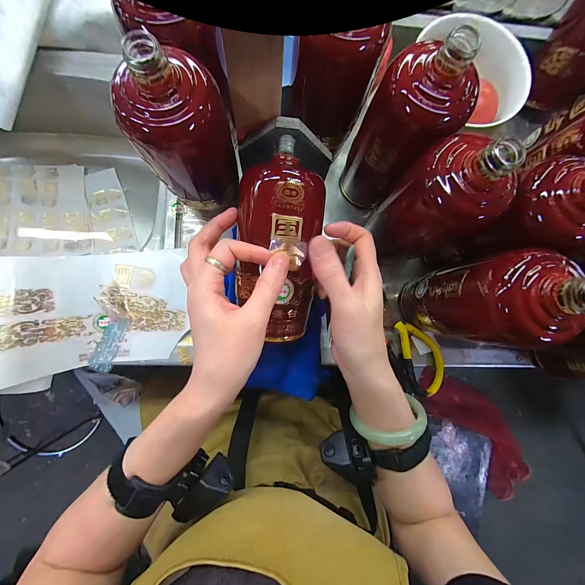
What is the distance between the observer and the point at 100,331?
1.039 feet

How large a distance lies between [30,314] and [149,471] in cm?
21.9

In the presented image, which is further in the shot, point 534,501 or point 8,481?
point 534,501

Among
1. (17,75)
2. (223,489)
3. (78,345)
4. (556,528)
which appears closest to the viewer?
(223,489)

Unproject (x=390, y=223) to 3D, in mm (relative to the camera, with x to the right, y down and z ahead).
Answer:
(114, -81, 298)

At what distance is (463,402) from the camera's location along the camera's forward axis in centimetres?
109.1

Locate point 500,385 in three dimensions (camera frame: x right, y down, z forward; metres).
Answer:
(0.895, 0.402, 1.101)

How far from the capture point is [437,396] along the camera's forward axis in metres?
1.108

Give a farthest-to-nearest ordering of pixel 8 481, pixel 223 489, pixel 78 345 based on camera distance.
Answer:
1. pixel 8 481
2. pixel 78 345
3. pixel 223 489

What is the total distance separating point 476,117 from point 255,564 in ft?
1.629

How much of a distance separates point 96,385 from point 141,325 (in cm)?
30.1

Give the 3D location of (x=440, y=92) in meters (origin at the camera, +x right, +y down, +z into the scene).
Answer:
(0.123, -0.166, 0.212)

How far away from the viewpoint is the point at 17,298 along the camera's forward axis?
10.76 inches

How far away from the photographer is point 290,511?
219mm

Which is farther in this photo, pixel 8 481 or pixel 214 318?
pixel 8 481

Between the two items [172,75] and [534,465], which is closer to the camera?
[172,75]

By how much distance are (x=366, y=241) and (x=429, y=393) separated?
8.86 inches

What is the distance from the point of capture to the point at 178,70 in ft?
0.607

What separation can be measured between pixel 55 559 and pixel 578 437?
1.963 metres

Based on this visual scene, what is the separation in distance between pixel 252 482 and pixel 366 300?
0.299 meters

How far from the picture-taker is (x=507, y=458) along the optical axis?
1.093m

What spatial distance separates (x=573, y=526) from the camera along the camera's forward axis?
4.074ft

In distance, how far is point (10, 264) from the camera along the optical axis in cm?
27.6
